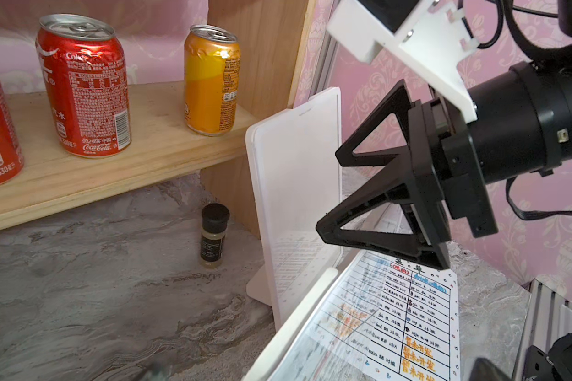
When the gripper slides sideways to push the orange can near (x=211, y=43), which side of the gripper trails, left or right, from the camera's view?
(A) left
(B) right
B

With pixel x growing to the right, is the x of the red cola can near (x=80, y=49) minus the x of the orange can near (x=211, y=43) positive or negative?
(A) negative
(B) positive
A

